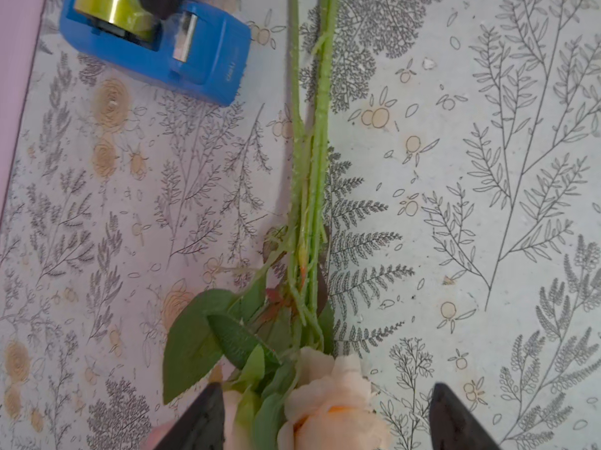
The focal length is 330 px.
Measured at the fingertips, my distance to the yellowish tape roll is 22 cm.
